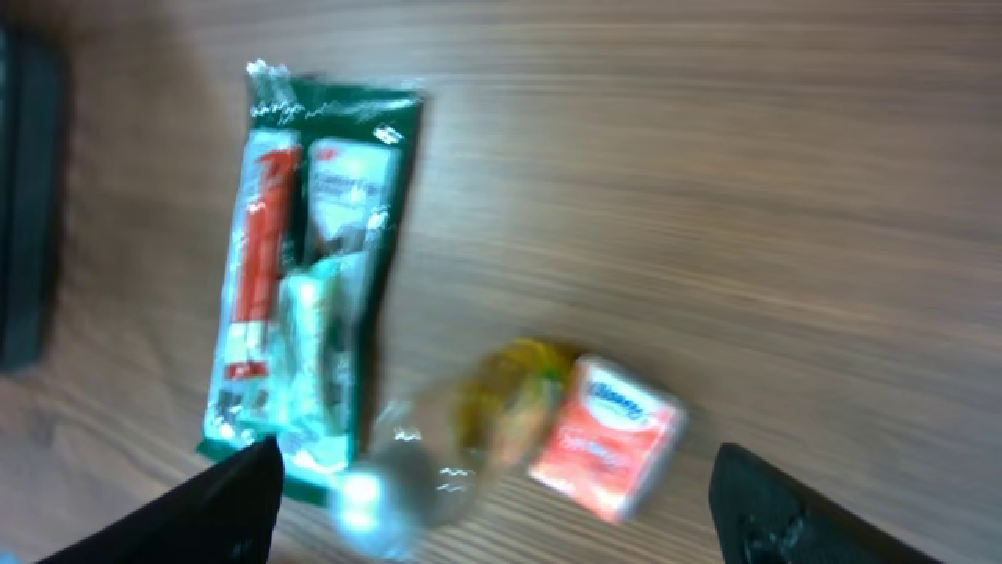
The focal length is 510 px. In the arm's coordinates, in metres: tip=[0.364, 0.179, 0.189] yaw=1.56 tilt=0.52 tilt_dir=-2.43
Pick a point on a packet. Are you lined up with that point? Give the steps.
Packet: pixel (332, 138)
Going straight down, the gripper lands at: (625, 329)
Offset right in the picture ≈ -0.188 m
Offset up in the picture ≈ 0.117 m
Picture right, in the arm's axes = (cos(yaw), sin(yaw)) = (cos(1.56), sin(1.56)) = (0.011, 1.000)
Picture up, in the arm's axes = (-sin(yaw), cos(yaw)) = (-1.000, 0.011)
Move = offset right × picture right + offset up × picture up = -0.188 × (0.011, 1.000) + 0.117 × (-1.000, 0.011) = (-0.119, -0.187) m
New position = tip + move = (0.364, 0.179) + (-0.119, -0.187) = (0.245, -0.008) m
Distance to move = √((-0.119)² + (-0.187)²) = 0.222 m
Lined up (within 0.02 m)? 0.222 ≥ 0.02, so no
